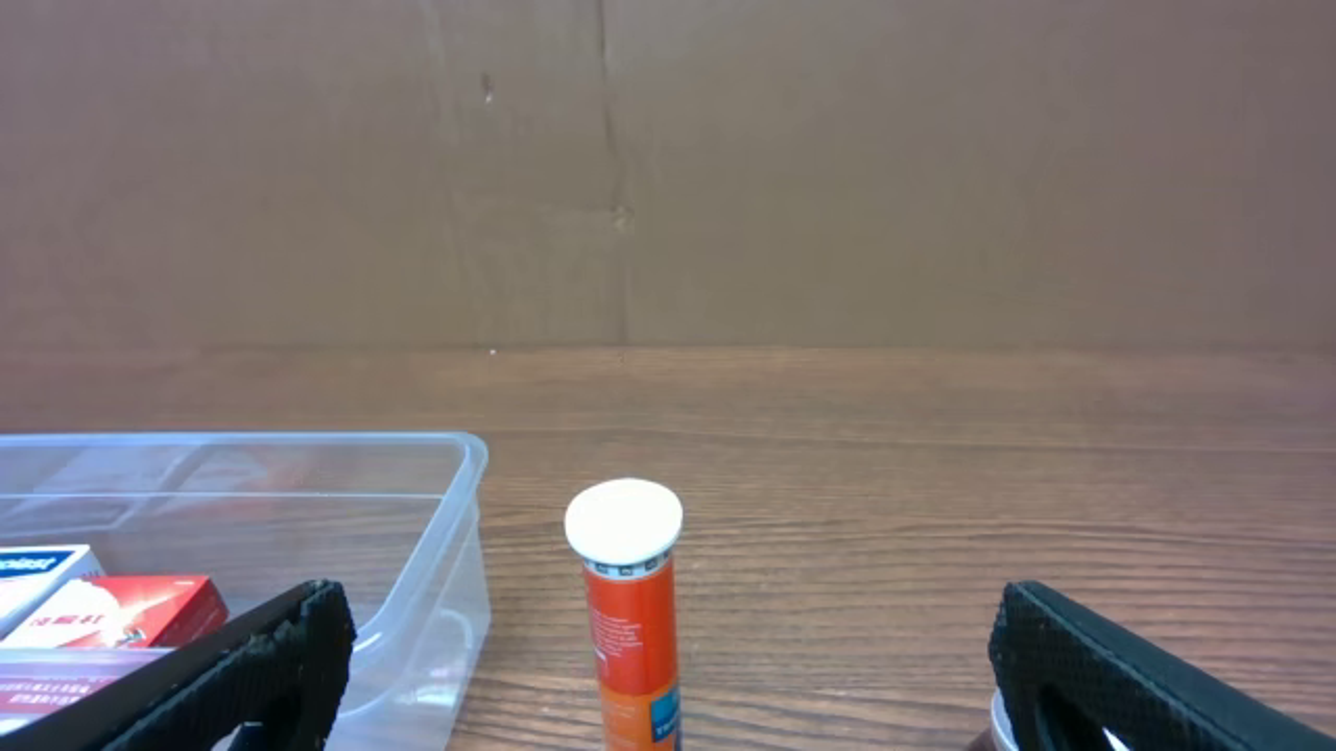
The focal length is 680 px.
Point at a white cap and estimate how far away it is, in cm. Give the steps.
Position in the image: (623, 518)
Endpoints: (566, 521), (681, 521)
Apparent span = 681 - 566 = 115 px
True span: about 3.3 cm
Distance from the camera = focal length * true span / apparent span = 680 * 3.3 / 115 = 19.5 cm
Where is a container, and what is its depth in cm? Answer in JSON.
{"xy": [261, 510], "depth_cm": 34.4}
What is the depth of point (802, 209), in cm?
57.1
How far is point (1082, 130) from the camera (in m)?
0.521
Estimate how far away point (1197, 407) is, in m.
0.497
